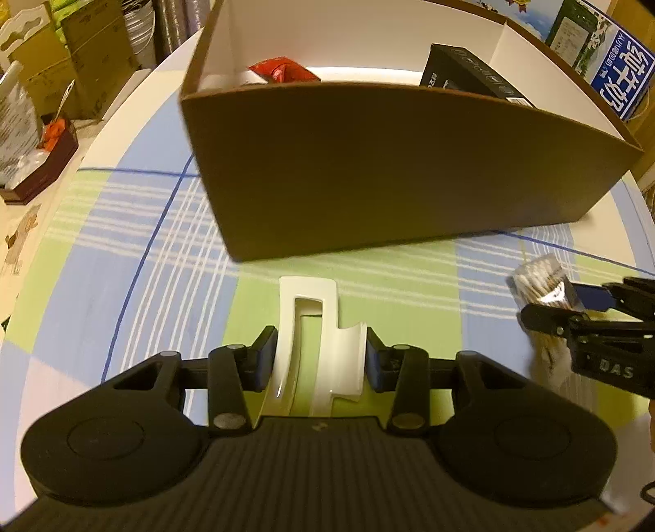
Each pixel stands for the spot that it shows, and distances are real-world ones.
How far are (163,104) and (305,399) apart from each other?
313 millimetres

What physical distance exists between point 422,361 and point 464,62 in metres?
0.253

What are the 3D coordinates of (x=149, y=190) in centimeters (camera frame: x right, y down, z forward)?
(-13.7, -5.6, 21.5)

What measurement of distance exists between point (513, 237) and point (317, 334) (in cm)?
18.6

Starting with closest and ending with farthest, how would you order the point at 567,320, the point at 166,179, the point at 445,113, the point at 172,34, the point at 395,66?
the point at 445,113 < the point at 567,320 < the point at 166,179 < the point at 395,66 < the point at 172,34

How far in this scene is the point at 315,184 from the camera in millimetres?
137

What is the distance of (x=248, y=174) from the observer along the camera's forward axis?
0.123m

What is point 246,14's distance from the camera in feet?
0.754

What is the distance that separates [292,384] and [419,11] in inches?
14.93

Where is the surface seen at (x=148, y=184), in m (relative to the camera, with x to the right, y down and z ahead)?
(-0.141, -0.062, 0.217)

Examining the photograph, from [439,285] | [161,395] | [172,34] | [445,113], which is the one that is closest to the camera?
[161,395]

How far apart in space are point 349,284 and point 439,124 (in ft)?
0.366

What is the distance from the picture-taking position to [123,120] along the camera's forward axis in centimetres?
25.4

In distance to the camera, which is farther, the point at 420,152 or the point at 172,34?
the point at 172,34

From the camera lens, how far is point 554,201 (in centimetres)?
19.1

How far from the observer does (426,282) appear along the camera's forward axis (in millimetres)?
196

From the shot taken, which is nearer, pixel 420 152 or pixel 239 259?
pixel 420 152

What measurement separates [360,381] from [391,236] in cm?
9.7

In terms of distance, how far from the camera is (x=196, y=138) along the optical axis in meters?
0.100

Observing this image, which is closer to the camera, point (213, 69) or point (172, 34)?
point (213, 69)

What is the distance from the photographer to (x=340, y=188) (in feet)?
0.466

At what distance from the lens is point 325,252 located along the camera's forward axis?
0.658 ft

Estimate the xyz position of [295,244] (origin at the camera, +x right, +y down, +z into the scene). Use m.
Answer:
(-0.015, -0.009, 0.183)
